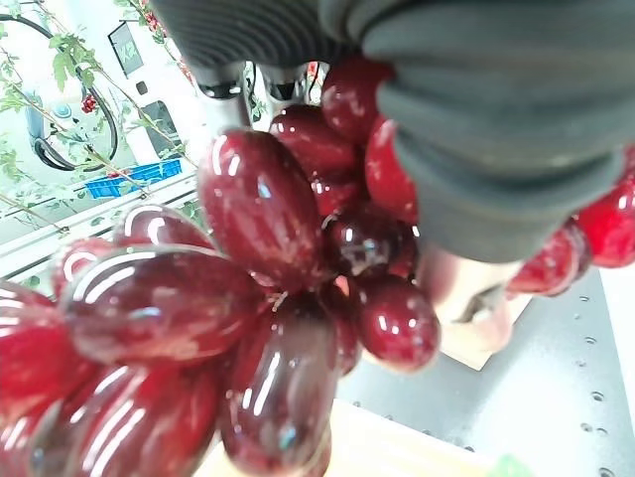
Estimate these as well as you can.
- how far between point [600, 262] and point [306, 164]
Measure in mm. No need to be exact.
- 99 millimeters
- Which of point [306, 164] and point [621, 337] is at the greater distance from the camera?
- Point [621, 337]
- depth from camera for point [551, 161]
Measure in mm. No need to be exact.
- 42 millimeters
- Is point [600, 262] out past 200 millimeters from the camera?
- No
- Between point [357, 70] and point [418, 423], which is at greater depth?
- Point [418, 423]
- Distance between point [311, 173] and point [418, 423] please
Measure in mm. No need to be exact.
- 368 millimeters
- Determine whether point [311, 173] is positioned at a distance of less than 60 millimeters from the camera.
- No
